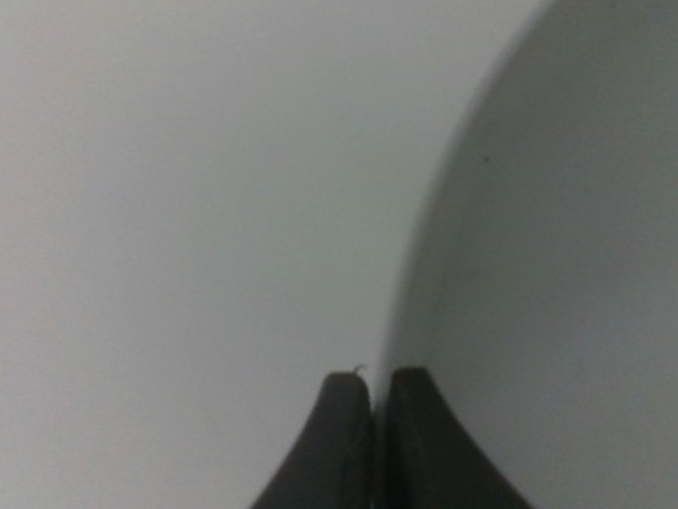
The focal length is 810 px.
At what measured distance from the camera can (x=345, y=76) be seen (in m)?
0.225

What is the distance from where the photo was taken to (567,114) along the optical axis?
149mm

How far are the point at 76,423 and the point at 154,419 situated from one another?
0.067 ft

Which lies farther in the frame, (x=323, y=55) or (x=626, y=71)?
(x=323, y=55)

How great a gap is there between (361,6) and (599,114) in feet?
0.312

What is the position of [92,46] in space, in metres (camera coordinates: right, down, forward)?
(-0.067, -0.056, 0.222)

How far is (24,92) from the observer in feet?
0.727

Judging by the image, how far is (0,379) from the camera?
0.733 feet

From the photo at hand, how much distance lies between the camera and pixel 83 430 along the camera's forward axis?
22.5cm

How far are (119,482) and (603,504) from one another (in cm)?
13.1

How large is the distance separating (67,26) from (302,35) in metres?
0.063

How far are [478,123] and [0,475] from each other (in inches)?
6.36

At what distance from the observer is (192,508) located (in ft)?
0.746

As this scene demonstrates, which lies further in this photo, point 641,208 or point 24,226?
point 24,226

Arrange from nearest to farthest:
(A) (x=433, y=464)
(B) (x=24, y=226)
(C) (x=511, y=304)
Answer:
(A) (x=433, y=464), (C) (x=511, y=304), (B) (x=24, y=226)

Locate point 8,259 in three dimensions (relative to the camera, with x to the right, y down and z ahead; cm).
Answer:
(-8.9, 0.1, 22.3)

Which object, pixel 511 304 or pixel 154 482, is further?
pixel 154 482

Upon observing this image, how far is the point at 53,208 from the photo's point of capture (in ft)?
0.731

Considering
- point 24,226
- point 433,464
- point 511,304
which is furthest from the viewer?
point 24,226

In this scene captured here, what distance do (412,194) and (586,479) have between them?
9.8 centimetres

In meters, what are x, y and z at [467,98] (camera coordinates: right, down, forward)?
(0.036, -0.044, 0.227)

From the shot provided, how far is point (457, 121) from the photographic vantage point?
0.746 feet

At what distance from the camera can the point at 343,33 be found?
0.224m
